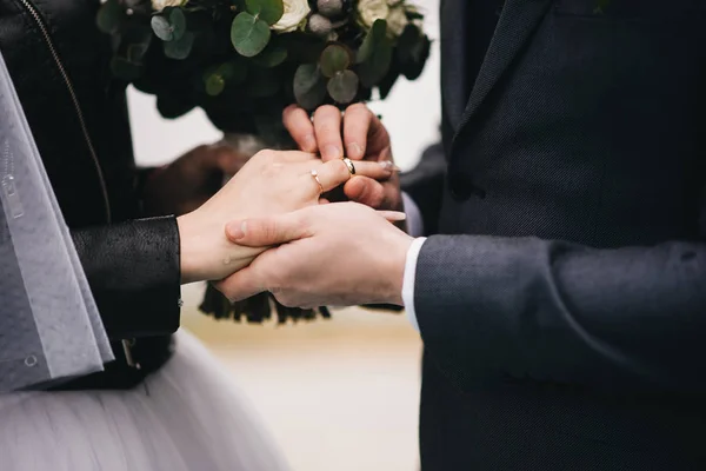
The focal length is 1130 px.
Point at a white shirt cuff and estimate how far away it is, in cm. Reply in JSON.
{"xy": [411, 280], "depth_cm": 92.1}
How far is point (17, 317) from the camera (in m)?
0.902
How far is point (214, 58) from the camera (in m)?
1.112
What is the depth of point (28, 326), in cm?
90.3
